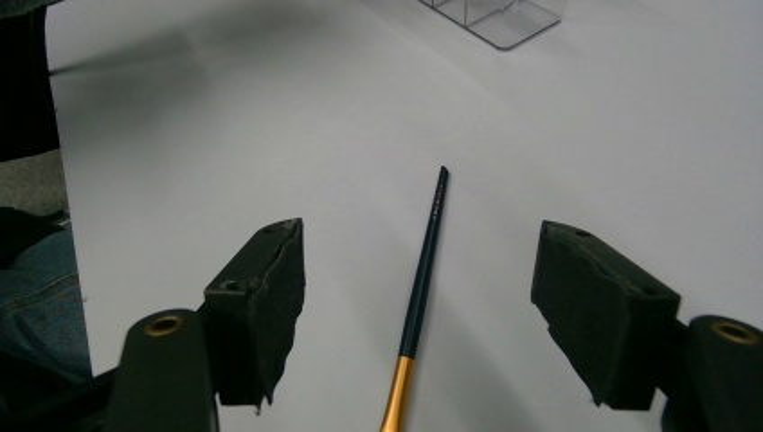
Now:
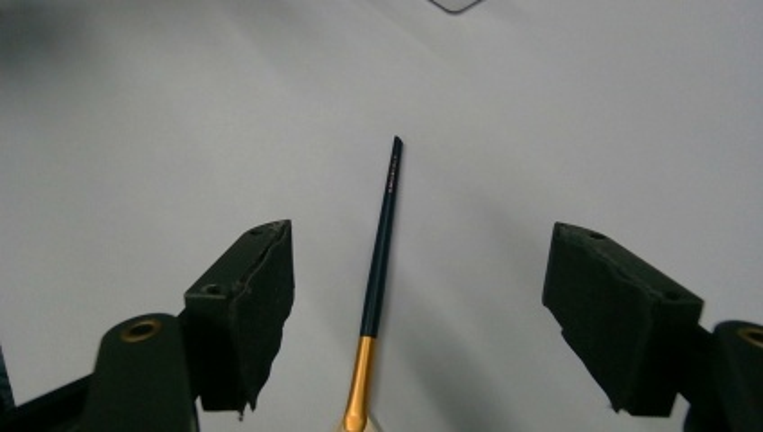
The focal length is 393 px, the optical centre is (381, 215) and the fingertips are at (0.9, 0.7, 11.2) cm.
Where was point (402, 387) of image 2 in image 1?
[435, 408]
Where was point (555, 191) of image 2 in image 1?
[589, 209]
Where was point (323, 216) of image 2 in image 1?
[370, 239]
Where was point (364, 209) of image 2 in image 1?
[409, 234]
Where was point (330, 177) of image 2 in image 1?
[378, 202]
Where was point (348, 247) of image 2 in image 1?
[392, 269]
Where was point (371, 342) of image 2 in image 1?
[409, 363]
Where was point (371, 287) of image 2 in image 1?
[411, 308]
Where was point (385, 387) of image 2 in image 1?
[420, 409]
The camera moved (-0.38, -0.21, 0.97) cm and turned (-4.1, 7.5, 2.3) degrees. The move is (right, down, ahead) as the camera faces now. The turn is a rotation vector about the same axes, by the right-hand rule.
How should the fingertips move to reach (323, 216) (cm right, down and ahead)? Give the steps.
In image 1: (370, 239)
Lens distortion: small
With the camera's turn undone = (370, 239) rotated by (4.1, -7.5, -2.3) degrees = (319, 212)
Parallax in x = 319 - 323 = -4 px, too small to triangulate
Depth by eye: about 19.8 cm
Right of the camera = (x - centre x) * depth / focal length = (323 - 381) * 19.8 / 393 = -2.9 cm
Down from the camera = (y - centre y) * depth / focal length = (216 - 215) * 19.8 / 393 = 0.1 cm
Offset = (right, down, depth) - fingertips = (-2.9, 0.1, 19.8) - (0.9, 0.7, 11.2) = (-3.8, -0.6, 8.6) cm
Would the fingertips close on that exact spot? no
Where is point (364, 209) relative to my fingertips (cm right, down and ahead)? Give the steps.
In image 1: (409, 234)
Lens distortion: small
With the camera's turn undone = (409, 234) rotated by (4.1, -7.5, -2.3) degrees = (358, 206)
Parallax in x = 358 - 364 = -6 px, too small to triangulate
Depth by eye: about 19.8 cm
Right of the camera = (x - centre x) * depth / focal length = (364 - 381) * 19.8 / 393 = -0.9 cm
Down from the camera = (y - centre y) * depth / focal length = (209 - 215) * 19.8 / 393 = -0.3 cm
Offset = (right, down, depth) - fingertips = (-0.9, -0.3, 19.8) - (0.9, 0.7, 11.2) = (-1.8, -1.0, 8.6) cm
Would the fingertips close on that exact spot? no
